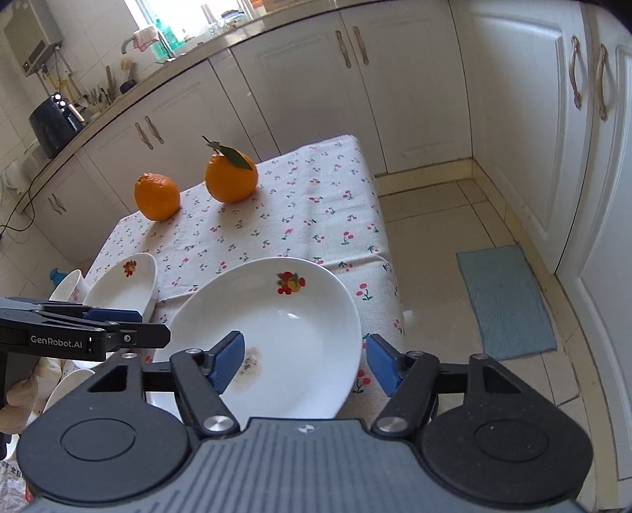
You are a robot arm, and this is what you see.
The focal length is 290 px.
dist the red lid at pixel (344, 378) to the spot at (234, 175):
No red lid visible.
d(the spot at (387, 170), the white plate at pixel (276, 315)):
103 cm.
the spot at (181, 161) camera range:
110 cm.
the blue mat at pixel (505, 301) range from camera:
71 cm.
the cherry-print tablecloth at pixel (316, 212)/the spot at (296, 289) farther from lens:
The cherry-print tablecloth at pixel (316, 212).
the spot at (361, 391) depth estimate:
19 cm.
